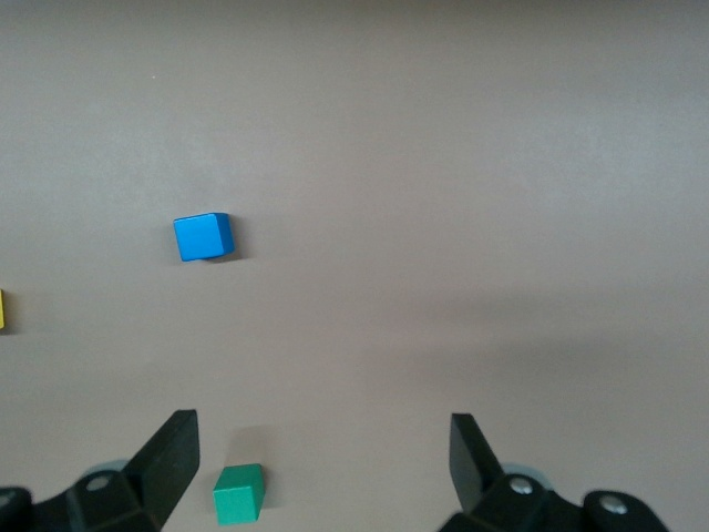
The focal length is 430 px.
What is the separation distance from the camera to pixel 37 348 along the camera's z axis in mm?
541

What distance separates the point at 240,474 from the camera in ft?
1.80

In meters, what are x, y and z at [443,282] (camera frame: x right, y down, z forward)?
(0.110, 0.018, 0.548)

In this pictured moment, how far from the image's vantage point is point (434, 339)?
0.56m

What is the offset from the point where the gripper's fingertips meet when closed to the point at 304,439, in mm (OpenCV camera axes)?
(-60, 168, 403)

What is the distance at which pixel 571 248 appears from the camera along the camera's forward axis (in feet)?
1.80

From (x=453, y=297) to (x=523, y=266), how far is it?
0.10 metres

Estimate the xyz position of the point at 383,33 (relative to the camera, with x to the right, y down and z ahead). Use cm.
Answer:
(3.2, -28.0, 51.0)

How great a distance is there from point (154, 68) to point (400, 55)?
11.59 inches

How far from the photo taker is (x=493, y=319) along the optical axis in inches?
21.86

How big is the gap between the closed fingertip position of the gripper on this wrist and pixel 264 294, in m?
0.39

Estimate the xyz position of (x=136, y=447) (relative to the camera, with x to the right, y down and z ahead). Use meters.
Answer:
(-0.291, 0.237, 0.561)

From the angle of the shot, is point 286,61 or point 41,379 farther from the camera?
point 41,379

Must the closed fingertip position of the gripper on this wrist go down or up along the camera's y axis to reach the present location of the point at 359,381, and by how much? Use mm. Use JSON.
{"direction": "down", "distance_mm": 89}

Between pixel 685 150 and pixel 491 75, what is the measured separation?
0.27 m

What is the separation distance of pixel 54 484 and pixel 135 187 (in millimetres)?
409

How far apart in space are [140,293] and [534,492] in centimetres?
53.9

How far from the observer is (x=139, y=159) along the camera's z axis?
0.52m

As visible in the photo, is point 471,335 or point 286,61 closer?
point 286,61

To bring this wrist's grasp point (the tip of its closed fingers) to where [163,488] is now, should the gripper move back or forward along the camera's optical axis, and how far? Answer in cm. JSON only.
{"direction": "back", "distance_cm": 4.1}

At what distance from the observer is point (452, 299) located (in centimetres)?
55.0

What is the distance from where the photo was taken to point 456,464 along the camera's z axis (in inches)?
5.35

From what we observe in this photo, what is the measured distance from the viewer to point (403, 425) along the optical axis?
0.57m

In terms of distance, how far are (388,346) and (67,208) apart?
43.5cm
